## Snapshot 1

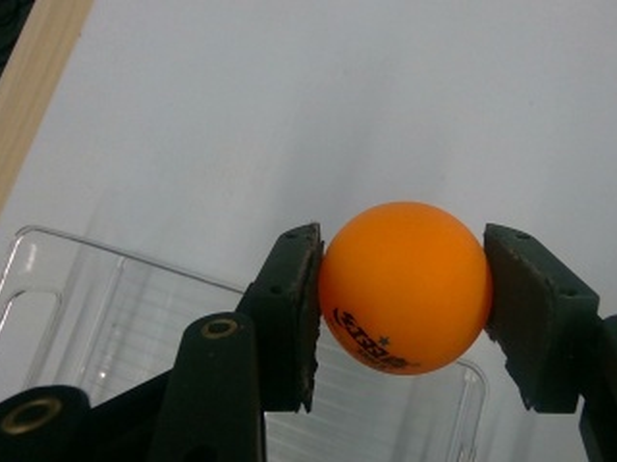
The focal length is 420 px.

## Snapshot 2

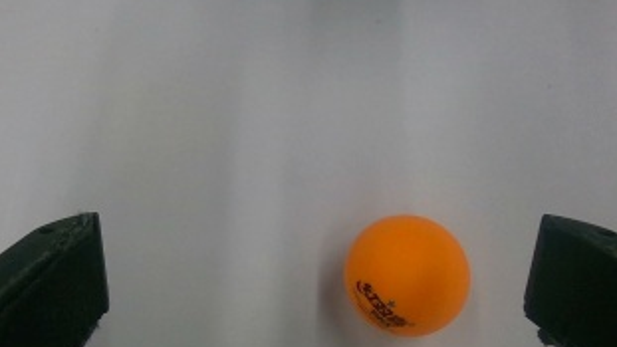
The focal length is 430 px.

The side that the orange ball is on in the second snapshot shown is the right.
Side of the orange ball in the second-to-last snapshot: right.
